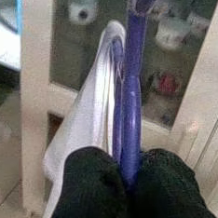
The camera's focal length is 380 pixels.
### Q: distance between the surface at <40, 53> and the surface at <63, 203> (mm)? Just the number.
648

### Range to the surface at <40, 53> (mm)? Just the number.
696

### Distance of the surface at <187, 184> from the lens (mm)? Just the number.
77

